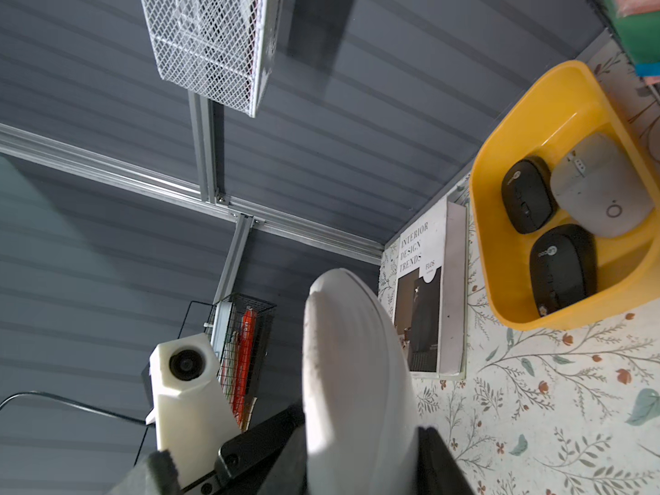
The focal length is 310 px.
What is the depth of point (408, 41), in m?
0.397
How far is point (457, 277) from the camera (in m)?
0.464
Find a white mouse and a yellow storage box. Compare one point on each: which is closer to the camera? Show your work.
White mouse: at (598, 187), depth ≈ 27.3 cm
Yellow storage box: at (646, 259), depth ≈ 20.6 cm
Depths: 20.6 < 27.3
Closer: yellow storage box
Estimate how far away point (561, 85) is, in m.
0.320
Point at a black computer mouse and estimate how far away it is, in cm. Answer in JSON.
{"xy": [564, 250], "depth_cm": 30.1}
